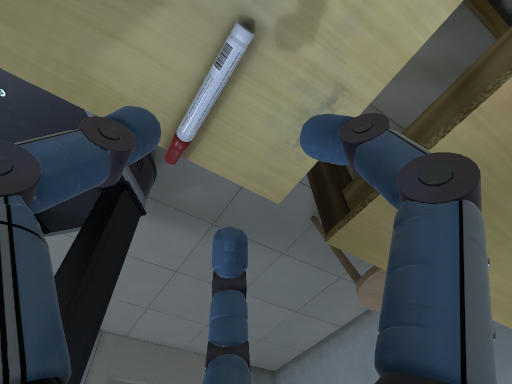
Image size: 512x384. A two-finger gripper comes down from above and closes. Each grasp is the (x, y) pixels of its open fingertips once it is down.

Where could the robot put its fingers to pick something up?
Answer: [[183, 89], [222, 111]]

